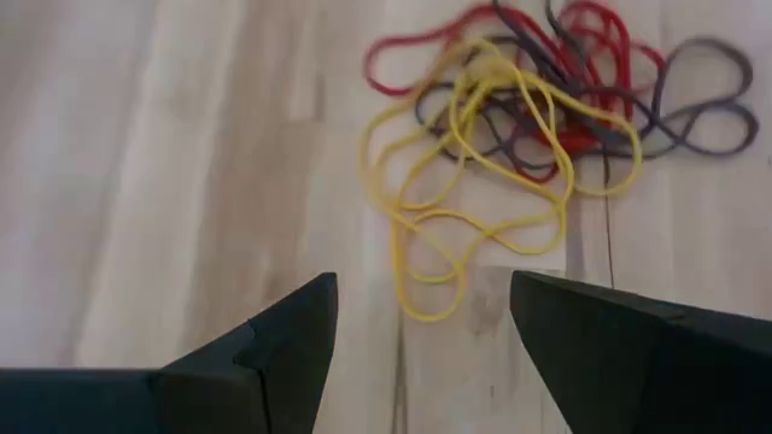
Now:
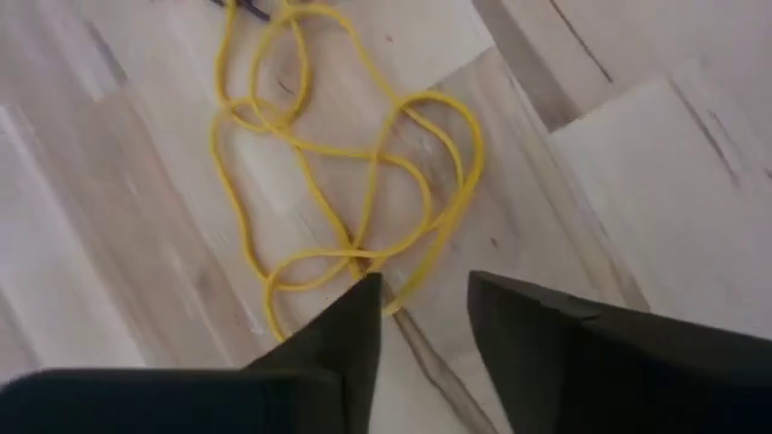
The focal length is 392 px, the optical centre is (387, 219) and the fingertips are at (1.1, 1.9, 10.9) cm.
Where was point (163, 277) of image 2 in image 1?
[246, 263]
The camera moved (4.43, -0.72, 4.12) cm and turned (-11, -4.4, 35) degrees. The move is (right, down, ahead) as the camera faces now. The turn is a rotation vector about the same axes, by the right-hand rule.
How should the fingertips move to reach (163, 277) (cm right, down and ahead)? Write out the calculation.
Same point in image 1: (246, 263)
Lens distortion: small
Without the rotation = (246, 263) rotated by (11, 4.4, -35) degrees = (306, 253)
Parallax in x = 306 - 163 = 143 px
Pixels from centre = 306 - 387 = -81 px
Depth = (focal length × move right - pixels from centre × move ahead) / parallax = (392 × 4.43 - (-81) × 4.12) / 143 = (1736.56 - (-333.72)) / 143 = 2070.28 / 143 = 14.5 cm
Right of the camera = (x - centre x) × depth / focal length = (163 - 387) × 14.5 / 392 = -8.3 cm
Down from the camera = (y - centre y) × depth / focal length = (277 - 219) × 14.5 / 392 = 2.1 cm
From the fingertips = (right, down, depth) - fingertips = (-8.3, 2.1, 14.5) - (1.1, 1.9, 10.9) = (-9.4, 0.2, 3.6) cm
Would the fingertips close on that exact spot? no
